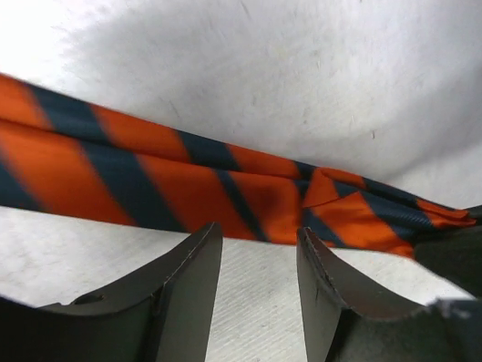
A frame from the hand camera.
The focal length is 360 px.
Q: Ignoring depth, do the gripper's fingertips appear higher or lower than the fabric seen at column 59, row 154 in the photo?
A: lower
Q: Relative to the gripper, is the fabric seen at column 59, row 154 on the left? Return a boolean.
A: true
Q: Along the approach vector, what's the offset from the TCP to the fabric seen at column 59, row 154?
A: 1.8 cm
